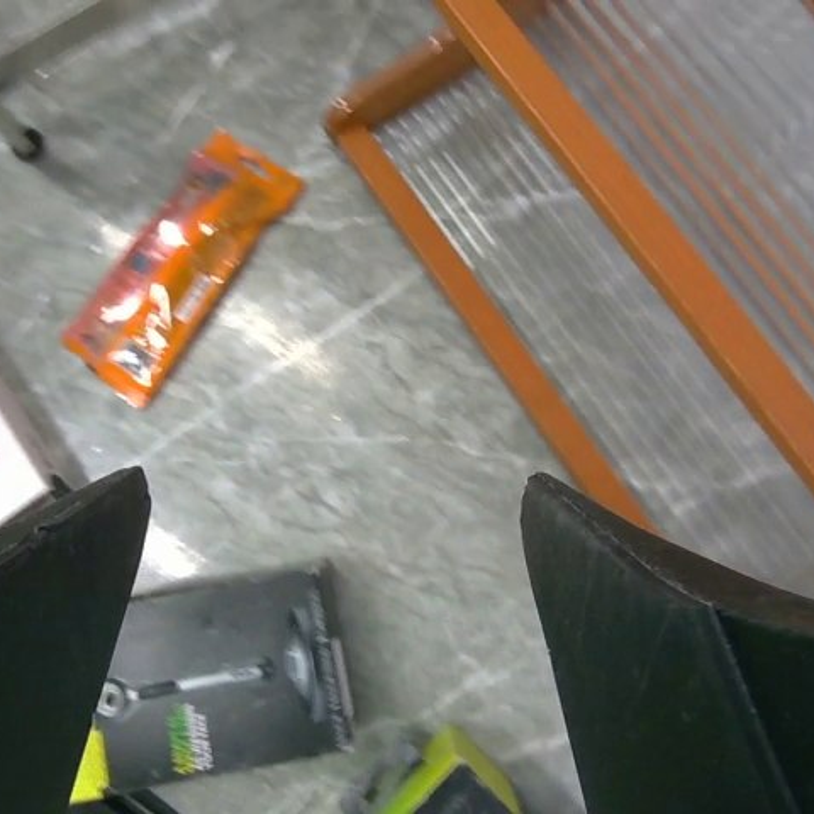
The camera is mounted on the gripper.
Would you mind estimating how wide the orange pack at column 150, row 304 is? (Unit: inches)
2.6 inches or so.

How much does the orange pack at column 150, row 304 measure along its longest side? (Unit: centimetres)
Probably 18.3 centimetres.

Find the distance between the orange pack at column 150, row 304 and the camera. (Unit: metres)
Maybe 0.426 metres.

